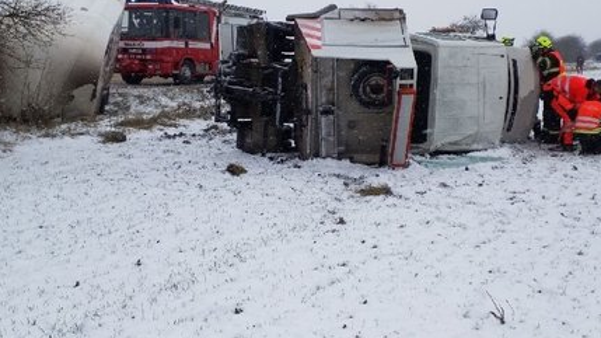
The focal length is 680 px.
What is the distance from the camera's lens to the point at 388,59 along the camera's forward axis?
8528 mm

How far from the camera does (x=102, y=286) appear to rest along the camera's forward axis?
494 centimetres

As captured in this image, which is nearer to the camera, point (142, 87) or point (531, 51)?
point (531, 51)

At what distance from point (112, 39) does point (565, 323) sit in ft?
35.4

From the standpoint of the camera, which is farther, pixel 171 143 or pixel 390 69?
pixel 171 143

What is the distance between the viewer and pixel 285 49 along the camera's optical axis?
9.57 meters

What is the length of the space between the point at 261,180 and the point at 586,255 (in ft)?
13.1

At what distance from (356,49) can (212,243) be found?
12.7ft

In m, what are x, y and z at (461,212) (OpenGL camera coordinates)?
(1.59, -0.42, -6.70)

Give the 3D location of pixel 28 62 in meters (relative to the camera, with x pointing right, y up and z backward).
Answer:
(-4.60, 1.81, -11.50)

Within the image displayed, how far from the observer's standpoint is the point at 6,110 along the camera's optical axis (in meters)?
11.8

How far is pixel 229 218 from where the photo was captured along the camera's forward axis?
21.5ft

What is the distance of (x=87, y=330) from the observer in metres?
4.26

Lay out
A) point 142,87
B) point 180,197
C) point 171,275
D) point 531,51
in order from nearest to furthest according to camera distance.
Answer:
point 171,275 → point 180,197 → point 531,51 → point 142,87

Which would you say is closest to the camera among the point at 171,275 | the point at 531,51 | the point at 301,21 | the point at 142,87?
the point at 171,275

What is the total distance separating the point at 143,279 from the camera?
504cm

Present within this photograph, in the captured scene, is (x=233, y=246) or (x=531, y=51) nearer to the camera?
(x=233, y=246)

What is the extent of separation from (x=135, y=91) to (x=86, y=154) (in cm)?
710

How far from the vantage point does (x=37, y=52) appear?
38.2 feet

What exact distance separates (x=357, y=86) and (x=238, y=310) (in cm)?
502

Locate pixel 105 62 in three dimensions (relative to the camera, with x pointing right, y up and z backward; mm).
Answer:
(-3643, 1996, -12692)

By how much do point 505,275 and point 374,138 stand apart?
4368 millimetres

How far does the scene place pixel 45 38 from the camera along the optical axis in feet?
37.1
